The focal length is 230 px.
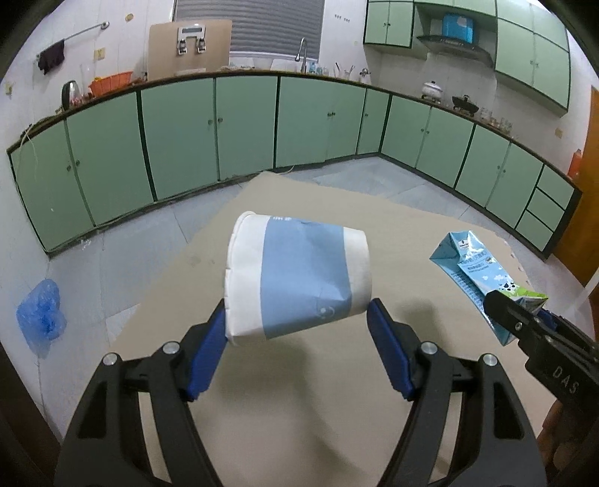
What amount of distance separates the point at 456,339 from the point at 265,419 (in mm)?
209

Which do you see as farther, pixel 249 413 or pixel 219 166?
pixel 219 166

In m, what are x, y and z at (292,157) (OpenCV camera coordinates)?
(-0.065, -0.678, 1.688)

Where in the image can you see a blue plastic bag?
(41, 315)

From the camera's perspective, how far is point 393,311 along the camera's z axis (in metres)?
0.227

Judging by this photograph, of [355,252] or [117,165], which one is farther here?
[117,165]

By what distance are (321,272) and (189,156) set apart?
1.384 meters

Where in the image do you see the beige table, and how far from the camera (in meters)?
[300, 412], 0.145 meters

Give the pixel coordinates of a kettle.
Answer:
(69, 94)

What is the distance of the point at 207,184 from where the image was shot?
1.380m

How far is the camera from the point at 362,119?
74.49 inches

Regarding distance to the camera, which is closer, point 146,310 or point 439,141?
point 146,310

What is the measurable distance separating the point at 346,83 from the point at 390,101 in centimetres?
72.5

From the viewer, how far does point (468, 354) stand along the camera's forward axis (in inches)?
7.10

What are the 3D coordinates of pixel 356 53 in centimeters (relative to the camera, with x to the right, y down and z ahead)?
(64.7, -224.5, 191.8)

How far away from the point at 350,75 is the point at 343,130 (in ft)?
3.200

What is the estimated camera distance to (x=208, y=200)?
52.50 inches

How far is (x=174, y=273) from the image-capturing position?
24.1 cm

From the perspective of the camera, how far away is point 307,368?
176mm

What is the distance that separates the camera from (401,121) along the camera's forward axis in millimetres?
1976

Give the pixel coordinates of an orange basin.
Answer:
(111, 82)
